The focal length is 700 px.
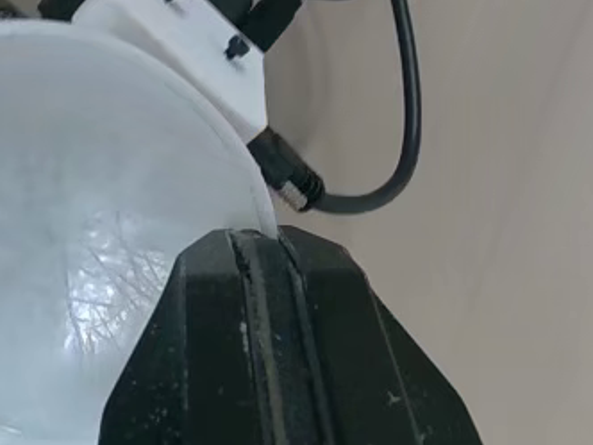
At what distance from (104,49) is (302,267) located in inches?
1.75

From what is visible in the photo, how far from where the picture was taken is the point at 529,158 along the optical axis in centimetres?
39.4

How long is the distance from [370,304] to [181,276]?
0.065 ft

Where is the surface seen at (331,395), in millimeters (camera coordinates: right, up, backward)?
(3, -15, -63)

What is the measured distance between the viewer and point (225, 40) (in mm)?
169

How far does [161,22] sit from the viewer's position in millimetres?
144

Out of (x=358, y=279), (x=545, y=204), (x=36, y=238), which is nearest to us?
(x=358, y=279)

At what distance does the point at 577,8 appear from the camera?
1.403ft

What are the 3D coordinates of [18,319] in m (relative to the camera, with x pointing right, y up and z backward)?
(-0.042, -0.015, -0.102)

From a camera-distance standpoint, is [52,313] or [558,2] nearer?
[52,313]

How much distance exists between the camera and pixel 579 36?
42.7 cm

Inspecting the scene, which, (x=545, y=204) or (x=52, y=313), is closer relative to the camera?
(x=52, y=313)

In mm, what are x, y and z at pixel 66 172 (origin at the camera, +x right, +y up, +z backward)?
(-35, 8, -104)

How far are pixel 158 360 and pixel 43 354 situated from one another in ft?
0.147

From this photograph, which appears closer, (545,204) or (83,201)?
(83,201)

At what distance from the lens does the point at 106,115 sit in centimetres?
10.2

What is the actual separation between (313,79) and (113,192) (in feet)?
0.714

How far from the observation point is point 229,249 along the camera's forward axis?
0.267 ft

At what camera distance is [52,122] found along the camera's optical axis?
0.328ft

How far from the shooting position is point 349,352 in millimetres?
67

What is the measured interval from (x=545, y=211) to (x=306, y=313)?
1.166 ft

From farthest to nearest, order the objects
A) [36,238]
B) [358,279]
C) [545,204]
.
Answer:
1. [545,204]
2. [36,238]
3. [358,279]
